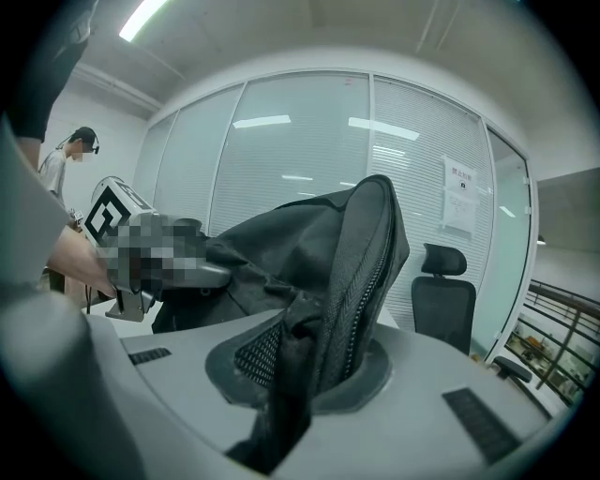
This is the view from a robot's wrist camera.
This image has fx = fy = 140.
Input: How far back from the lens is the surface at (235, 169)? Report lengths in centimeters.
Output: 91.3 cm
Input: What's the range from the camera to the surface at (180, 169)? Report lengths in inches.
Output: 41.3 in
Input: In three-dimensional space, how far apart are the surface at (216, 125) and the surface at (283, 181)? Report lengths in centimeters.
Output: 92.0 cm
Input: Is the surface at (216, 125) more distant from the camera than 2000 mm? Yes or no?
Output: no
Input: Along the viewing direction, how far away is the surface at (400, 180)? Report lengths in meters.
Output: 0.706 m
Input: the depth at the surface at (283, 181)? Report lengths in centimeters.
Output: 84.8 cm
